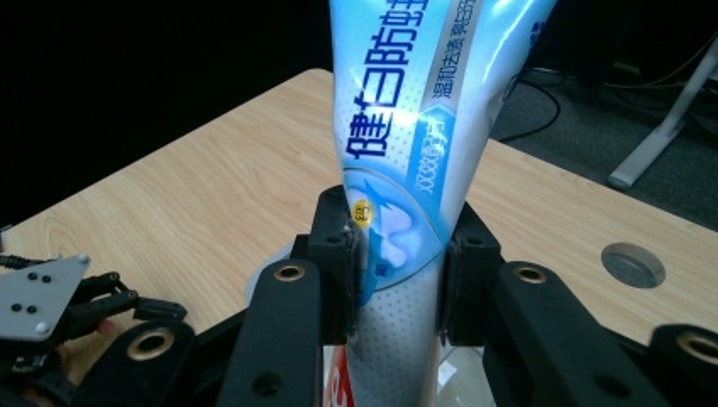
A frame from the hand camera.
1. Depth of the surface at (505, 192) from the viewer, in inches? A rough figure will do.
approximately 16 in
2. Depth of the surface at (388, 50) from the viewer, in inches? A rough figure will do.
approximately 3 in
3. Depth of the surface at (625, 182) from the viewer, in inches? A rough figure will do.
approximately 48 in
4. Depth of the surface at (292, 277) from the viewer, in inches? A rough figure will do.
approximately 3 in
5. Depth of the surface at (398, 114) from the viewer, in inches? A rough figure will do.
approximately 3 in
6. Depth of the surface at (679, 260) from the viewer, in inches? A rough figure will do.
approximately 13 in
